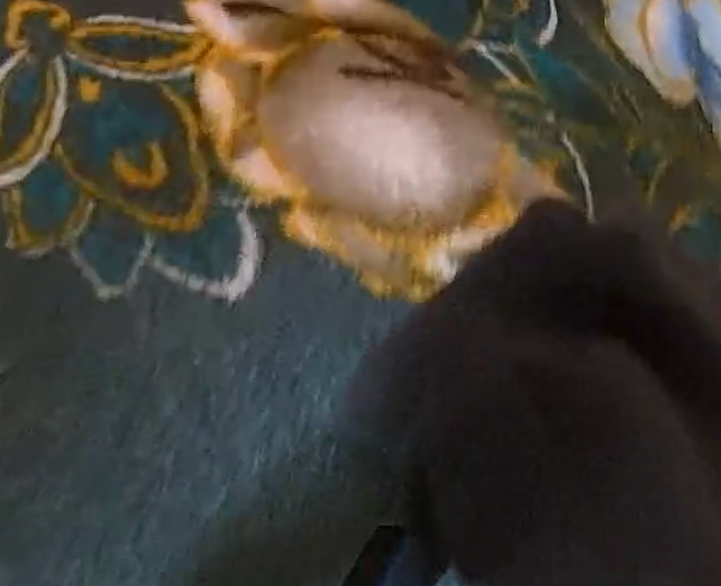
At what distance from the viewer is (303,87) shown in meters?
0.170

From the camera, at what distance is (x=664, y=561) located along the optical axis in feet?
0.415

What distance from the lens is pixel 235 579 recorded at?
11.5 centimetres

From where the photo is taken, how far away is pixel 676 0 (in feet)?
0.890

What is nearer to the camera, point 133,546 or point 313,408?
point 133,546

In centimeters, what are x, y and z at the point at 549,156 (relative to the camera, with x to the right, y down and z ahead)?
(5.4, -4.1, 19.5)

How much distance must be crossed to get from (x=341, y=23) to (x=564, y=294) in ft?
0.323

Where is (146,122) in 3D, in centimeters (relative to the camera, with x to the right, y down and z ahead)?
(-5.0, -3.8, 14.8)

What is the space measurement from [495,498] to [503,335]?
0.037 meters

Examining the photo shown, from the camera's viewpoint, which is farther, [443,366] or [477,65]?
[477,65]

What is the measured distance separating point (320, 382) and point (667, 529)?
0.260 ft

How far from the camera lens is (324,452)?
0.132m

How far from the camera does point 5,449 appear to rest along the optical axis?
0.359 ft

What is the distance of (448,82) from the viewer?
0.629 ft

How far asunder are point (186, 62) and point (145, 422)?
0.284 feet

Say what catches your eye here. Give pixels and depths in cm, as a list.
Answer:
- teal floral blanket [11,241]: 12.6 cm

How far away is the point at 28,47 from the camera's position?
14.4cm

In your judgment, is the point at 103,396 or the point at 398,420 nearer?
the point at 103,396
